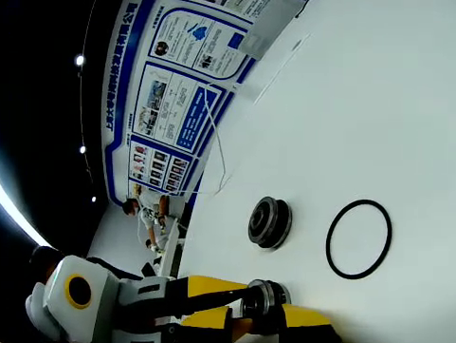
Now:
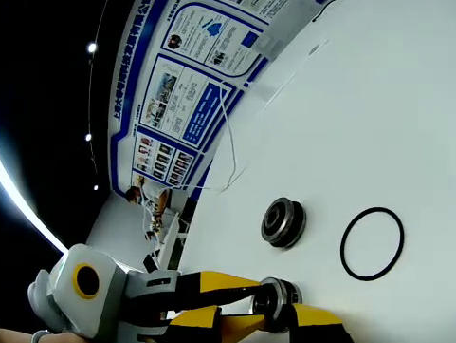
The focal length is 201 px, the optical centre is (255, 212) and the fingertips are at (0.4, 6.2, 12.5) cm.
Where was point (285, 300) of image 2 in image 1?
[272, 301]
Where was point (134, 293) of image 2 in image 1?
[126, 300]
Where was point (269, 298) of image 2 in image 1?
[256, 301]
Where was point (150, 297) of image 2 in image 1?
[141, 304]
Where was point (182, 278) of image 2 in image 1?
[171, 284]
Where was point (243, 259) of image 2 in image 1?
[234, 262]
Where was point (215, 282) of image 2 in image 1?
[202, 287]
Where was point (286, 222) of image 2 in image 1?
[271, 222]
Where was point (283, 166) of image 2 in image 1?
[269, 165]
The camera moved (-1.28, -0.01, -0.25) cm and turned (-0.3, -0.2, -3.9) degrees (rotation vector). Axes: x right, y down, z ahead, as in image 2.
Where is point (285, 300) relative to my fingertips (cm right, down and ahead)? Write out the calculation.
Match in image 1: (272, 301)
Lens distortion: too large to triangulate
Depth ≈ 12.5 cm
Right of the camera ≈ 2.0 cm
Down from the camera ≈ 5.9 cm
From the fingertips = (right, down, depth) - fingertips = (2.0, 5.9, 12.5) - (0.4, 6.2, 12.5) = (1.6, -0.3, 0.0) cm
Would the fingertips close on that exact spot? yes
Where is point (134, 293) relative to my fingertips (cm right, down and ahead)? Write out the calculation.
Match in image 1: (126, 300)
Lens distortion: too large to triangulate
Depth ≈ 14.5 cm
Right of the camera ≈ -10.8 cm
Down from the camera ≈ 7.2 cm
From the fingertips = (right, down, depth) - fingertips = (-10.8, 7.2, 14.5) - (0.4, 6.2, 12.5) = (-11.2, 1.0, 2.0) cm
Would the fingertips close on that exact spot? no
